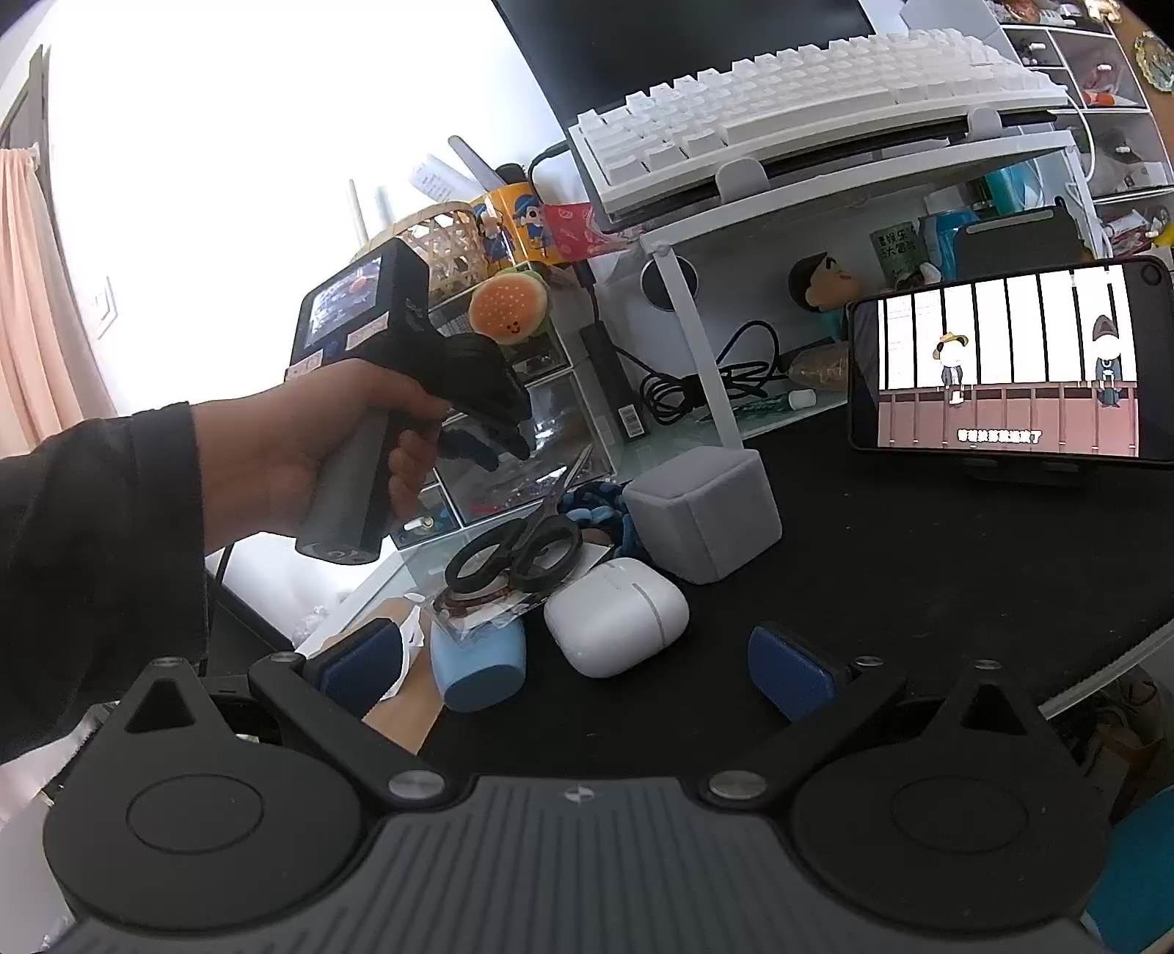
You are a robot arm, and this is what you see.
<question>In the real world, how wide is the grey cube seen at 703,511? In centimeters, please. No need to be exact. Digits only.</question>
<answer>6</answer>
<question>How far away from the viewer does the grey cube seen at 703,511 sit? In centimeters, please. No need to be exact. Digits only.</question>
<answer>21</answer>
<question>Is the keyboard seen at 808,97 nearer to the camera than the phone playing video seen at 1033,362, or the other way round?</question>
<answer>phone playing video</answer>
